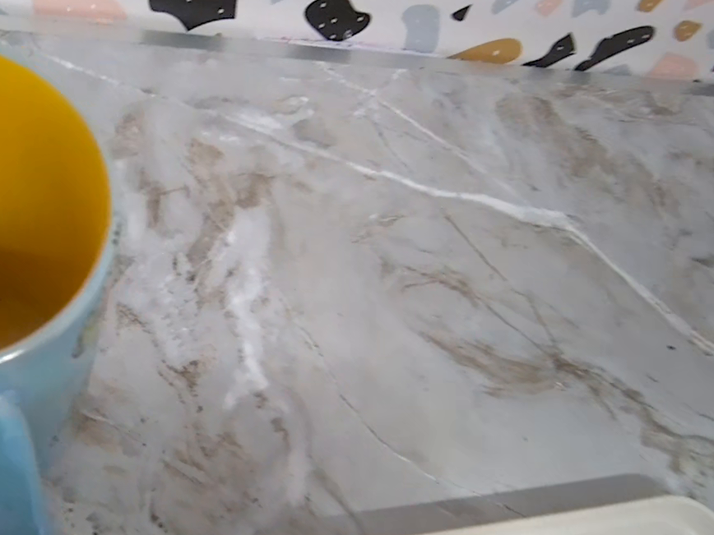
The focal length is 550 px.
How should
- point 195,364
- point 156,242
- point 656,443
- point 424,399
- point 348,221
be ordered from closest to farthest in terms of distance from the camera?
point 195,364 < point 156,242 < point 424,399 < point 348,221 < point 656,443

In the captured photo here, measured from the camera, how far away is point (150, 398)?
0.702ft

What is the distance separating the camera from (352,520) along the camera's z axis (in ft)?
0.765

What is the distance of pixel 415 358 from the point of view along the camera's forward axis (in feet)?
0.969

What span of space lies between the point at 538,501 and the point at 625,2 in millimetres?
373

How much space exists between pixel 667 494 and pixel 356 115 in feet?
0.833

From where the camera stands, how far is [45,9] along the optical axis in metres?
0.314

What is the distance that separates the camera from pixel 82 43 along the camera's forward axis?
0.295 m

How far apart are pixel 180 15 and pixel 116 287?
0.201m

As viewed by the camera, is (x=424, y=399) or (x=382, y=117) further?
(x=382, y=117)

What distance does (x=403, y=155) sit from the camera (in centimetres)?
37.1

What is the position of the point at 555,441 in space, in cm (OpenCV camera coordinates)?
(9.4, 8.4, 31.2)

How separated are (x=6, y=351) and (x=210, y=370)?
146 millimetres

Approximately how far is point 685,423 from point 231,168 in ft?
0.926

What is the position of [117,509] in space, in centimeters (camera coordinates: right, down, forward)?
(-8.8, 8.4, 18.5)

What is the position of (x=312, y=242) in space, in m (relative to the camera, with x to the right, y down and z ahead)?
(-0.026, -0.011, 0.301)

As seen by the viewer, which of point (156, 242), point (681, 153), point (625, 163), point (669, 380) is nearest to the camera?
point (156, 242)

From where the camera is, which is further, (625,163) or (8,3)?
(625,163)

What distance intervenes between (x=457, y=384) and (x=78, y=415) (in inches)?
7.38

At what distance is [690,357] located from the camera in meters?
0.398

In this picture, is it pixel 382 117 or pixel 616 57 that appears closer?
pixel 382 117

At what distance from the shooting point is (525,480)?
0.290 m

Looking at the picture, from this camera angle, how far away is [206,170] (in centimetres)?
29.1
